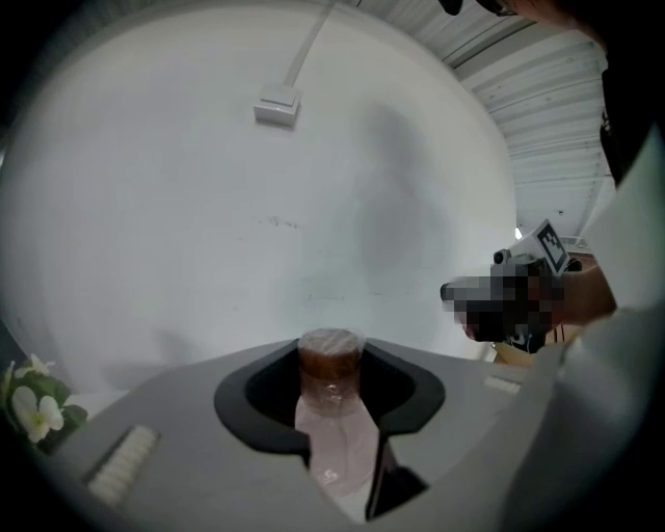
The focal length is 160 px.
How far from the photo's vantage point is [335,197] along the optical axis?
33.2cm

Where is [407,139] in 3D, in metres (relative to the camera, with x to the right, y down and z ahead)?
(0.233, -0.389, 0.383)

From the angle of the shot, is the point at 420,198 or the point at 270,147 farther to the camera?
the point at 420,198

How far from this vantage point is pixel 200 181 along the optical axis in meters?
0.231

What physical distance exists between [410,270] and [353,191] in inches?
10.94

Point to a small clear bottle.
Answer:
(330, 366)

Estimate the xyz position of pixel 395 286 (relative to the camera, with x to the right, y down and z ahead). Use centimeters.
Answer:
(17.7, 6.1, 42.3)

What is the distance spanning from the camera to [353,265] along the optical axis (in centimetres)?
36.8

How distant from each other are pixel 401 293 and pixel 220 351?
0.490 m

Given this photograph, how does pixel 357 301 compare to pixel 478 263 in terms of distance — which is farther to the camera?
pixel 478 263

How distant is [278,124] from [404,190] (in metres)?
0.360

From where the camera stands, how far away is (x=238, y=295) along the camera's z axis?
0.286 metres

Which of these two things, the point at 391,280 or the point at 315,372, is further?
the point at 391,280

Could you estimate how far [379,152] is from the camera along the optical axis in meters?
0.355

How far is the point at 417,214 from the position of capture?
42.1 cm

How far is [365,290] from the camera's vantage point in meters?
0.388

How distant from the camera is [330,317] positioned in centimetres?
36.4

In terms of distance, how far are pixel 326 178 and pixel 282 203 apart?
0.114 m
